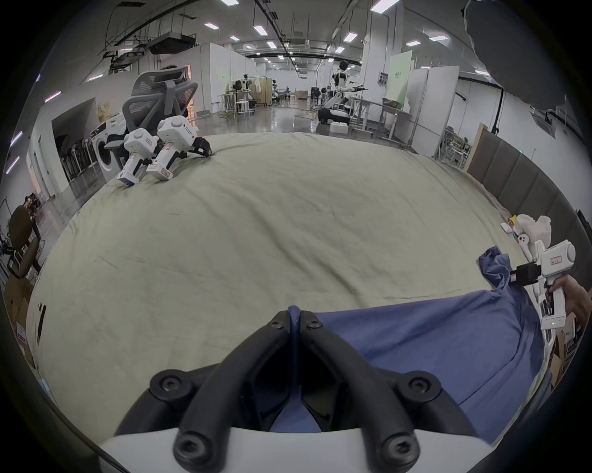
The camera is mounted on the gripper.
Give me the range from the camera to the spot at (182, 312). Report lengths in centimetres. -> 16.9 centimetres
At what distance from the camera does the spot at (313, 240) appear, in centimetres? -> 26.5 centimetres
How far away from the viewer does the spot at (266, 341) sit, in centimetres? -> 7.4 centimetres
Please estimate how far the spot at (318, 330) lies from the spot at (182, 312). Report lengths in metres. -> 0.177 metres
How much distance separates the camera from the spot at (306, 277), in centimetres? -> 21.9 centimetres
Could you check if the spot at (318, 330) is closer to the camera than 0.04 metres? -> no
